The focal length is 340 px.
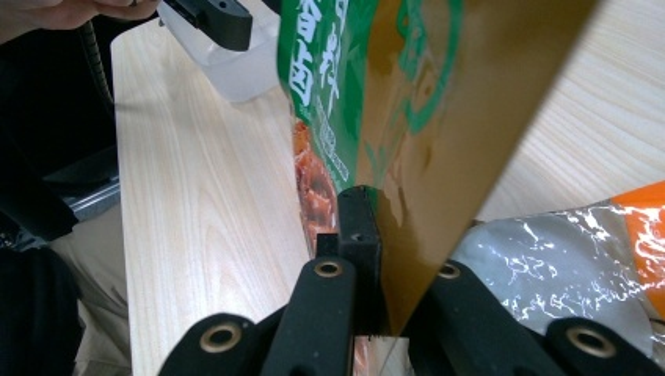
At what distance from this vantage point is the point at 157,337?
214 millimetres

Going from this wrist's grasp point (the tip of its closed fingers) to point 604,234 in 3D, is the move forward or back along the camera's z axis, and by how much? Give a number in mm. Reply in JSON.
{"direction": "forward", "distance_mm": 36}

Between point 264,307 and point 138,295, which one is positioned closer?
point 264,307

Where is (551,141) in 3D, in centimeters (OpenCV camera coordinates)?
(15.2, -3.3, 23.4)

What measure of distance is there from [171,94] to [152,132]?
0.06 metres

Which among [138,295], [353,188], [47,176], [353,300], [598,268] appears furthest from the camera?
[47,176]

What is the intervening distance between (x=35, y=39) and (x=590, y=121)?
1.13 m

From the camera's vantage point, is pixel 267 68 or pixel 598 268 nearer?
pixel 598 268

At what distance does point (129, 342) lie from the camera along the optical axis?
1.083 feet

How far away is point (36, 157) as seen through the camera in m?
1.04

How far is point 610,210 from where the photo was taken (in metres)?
0.15

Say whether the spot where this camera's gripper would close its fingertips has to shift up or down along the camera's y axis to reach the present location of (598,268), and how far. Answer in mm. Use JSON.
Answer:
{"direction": "down", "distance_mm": 26}

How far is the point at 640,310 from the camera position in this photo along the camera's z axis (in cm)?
13.3

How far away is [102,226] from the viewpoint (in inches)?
15.70

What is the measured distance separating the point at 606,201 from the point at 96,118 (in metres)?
1.24

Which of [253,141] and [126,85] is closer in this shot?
[253,141]

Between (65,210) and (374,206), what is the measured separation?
599 millimetres

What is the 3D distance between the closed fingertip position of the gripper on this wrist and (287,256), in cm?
12.7

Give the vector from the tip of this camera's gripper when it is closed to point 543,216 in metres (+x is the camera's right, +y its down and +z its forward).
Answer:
(0.090, 0.005, 0.045)

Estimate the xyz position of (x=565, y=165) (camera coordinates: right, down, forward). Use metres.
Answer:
(0.154, -0.016, 0.222)

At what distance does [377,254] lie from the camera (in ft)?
0.26

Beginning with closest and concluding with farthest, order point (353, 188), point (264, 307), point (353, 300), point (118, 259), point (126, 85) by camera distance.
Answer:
point (353, 300)
point (353, 188)
point (264, 307)
point (118, 259)
point (126, 85)

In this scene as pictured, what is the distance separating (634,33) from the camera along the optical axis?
276mm

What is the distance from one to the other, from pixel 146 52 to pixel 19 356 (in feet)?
1.16

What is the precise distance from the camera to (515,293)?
0.491 feet

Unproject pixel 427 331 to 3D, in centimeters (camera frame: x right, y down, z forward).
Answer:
(1.9, 2.8, 6.7)

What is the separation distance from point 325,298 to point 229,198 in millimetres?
220
